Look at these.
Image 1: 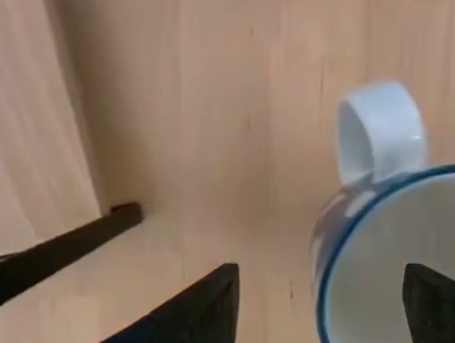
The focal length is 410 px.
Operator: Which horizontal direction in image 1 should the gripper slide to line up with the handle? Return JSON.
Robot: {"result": "right"}
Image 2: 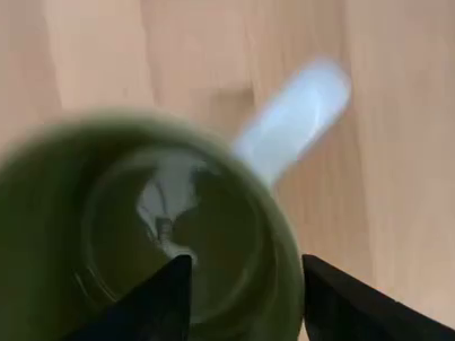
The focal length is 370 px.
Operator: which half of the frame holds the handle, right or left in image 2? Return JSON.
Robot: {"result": "right"}
